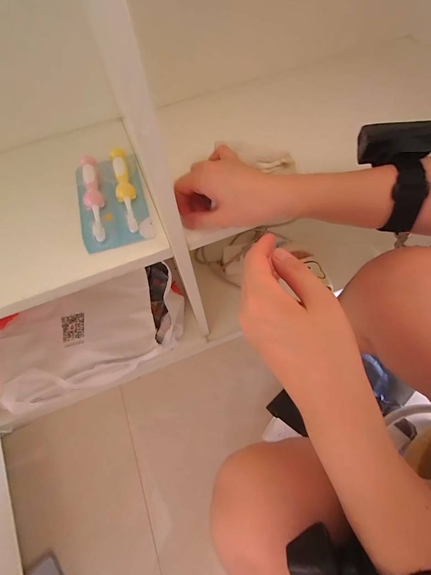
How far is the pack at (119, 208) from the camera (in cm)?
33.1
